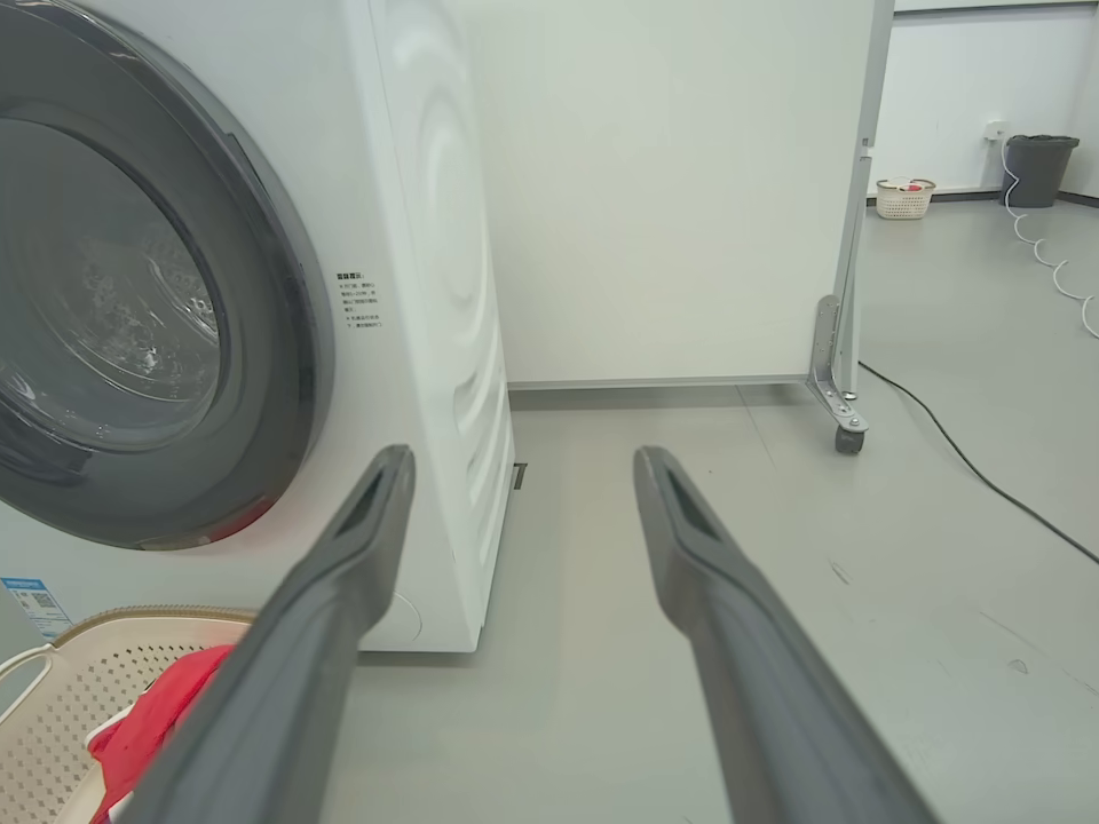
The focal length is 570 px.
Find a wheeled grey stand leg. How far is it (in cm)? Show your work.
Pixel: (825, 330)
Endpoints: (817, 311), (847, 453)
Apparent size = √((847 − 817)² + (453 − 311)²) = 145 px
True size ≈ 23.9 cm
Depth = focal length × true size / apparent size = 570 × 23.9 / 145 = 94.0 cm
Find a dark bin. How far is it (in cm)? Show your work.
Pixel: (1038, 152)
Endpoints: (1036, 207), (1043, 136)
Apparent size = √((1043 − 1036)² + (207 − 136)²) = 71 px
True size ≈ 25.8 cm
Depth = focal length × true size / apparent size = 570 × 25.8 / 71 = 207.1 cm
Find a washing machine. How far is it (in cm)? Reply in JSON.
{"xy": [139, 192], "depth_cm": 40.4}
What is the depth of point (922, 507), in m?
0.769
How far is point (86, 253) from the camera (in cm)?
46.3
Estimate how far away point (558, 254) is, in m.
0.947
